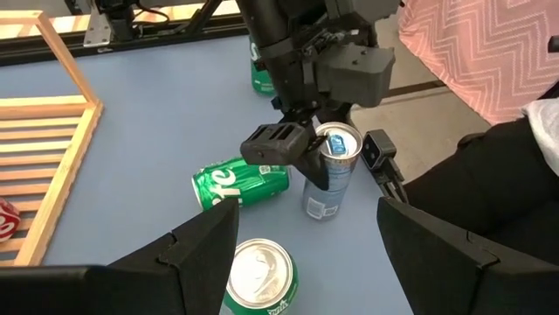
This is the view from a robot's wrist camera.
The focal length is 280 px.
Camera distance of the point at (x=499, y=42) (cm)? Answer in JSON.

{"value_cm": 178.5}

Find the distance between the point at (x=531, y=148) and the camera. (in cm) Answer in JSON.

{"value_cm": 53.5}

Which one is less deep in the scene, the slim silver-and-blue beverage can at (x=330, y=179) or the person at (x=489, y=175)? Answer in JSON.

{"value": "slim silver-and-blue beverage can"}

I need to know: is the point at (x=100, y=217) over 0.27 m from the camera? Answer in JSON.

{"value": true}

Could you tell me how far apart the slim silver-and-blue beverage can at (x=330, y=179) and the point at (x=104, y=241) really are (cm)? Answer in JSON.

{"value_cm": 29.6}

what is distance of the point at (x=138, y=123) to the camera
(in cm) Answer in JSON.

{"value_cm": 49.1}

